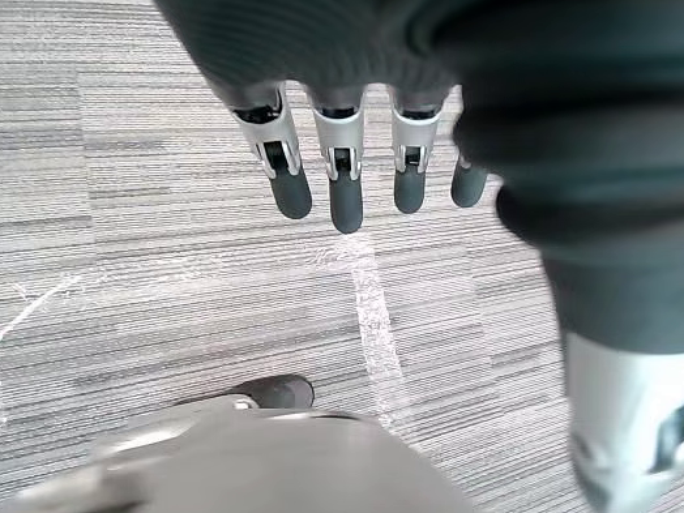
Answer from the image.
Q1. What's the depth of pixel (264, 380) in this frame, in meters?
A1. approximately 0.535 meters

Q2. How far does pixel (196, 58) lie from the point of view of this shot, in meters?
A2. approximately 0.079 meters

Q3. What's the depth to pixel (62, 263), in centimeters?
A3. approximately 52.1 centimeters

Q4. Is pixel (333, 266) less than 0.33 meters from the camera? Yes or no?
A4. no

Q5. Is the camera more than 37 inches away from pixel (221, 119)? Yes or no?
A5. no

